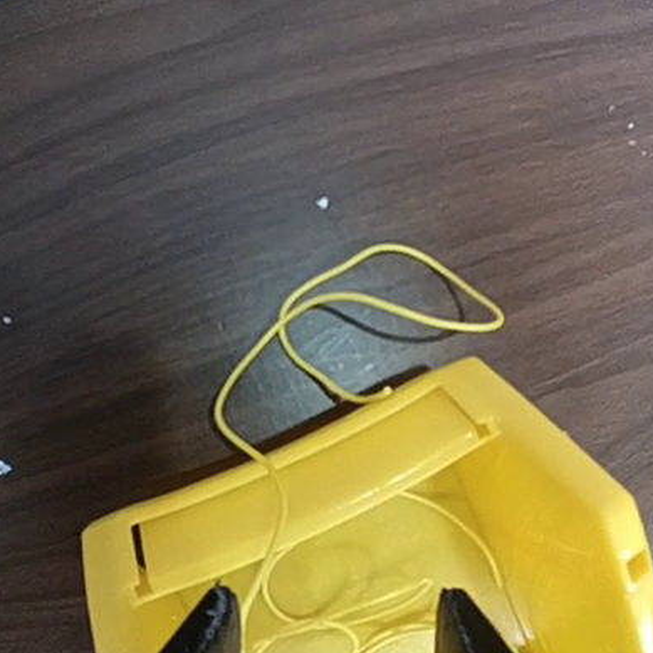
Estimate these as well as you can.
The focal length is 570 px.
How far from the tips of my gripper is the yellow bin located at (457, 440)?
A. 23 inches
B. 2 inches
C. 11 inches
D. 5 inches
B. 2 inches
